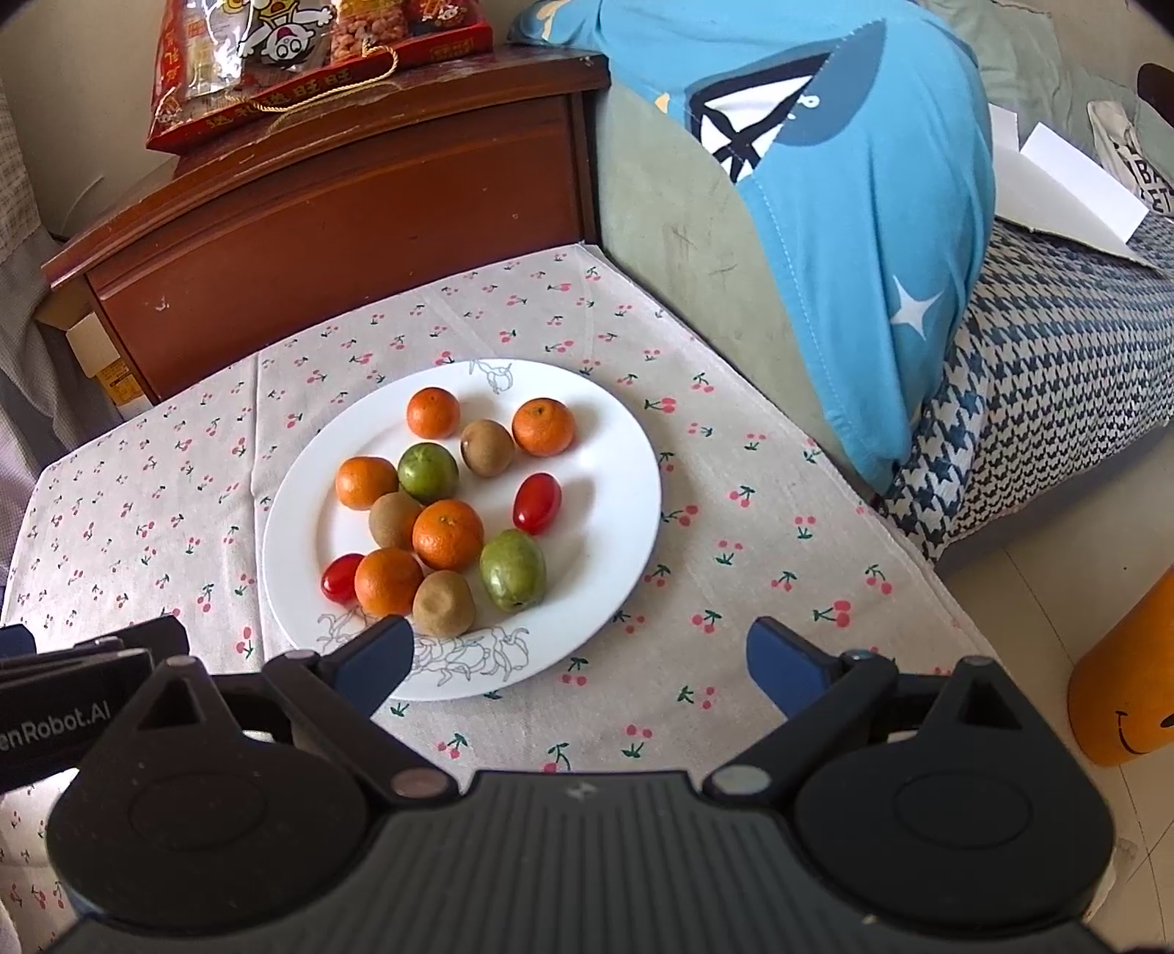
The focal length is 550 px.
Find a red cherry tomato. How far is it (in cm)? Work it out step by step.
Location: (540, 494)
Opposite edges: (516, 494), (558, 511)
Span in the image = sqrt((558 - 516)^2 + (511 - 494)^2) = 45 px
Real span ≈ 2.0 cm
Depth = focal length * real span / span in the image = 550 * 2.0 / 45 = 24.4 cm
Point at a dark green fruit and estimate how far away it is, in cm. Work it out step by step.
Location: (511, 558)
Opposite edges: (498, 535), (528, 605)
Span in the image = sqrt((528 - 498)^2 + (605 - 535)^2) = 76 px
Real span ≈ 3.2 cm
Depth = focal length * real span / span in the image = 550 * 3.2 / 76 = 23.2 cm
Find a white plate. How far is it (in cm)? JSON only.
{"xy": [596, 544], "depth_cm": 24.0}
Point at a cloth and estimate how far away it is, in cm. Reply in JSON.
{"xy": [148, 521], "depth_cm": 28.8}
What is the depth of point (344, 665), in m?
0.09
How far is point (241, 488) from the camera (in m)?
0.29
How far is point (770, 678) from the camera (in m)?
0.11
